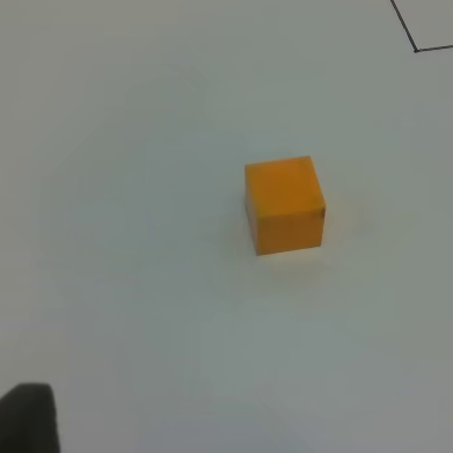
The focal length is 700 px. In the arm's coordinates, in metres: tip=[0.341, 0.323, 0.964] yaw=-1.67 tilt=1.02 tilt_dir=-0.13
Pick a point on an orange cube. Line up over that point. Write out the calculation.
Orange cube: at (285, 204)
Spot straight below the gripper: below the picture
Error right in the picture: about 0.022 m
Error up in the picture: about 0.199 m
Picture right, in the arm's axes = (cos(yaw), sin(yaw)) = (cos(-1.67), sin(-1.67)) = (-0.099, -0.995)
Picture up, in the arm's axes = (-sin(yaw), cos(yaw)) = (0.995, -0.099)
Move = error right * picture right + error up * picture up = 0.022 * (-0.099, -0.995) + 0.199 * (0.995, -0.099) = (0.196, -0.042) m
New position = tip + move = (0.341, 0.323) + (0.196, -0.042) = (0.537, 0.281) m
Distance to move = sqrt(0.196^2 + (-0.042)^2) = 0.200 m
Lined up before moving (within 0.02 m)? 0.200 >= 0.02, so no
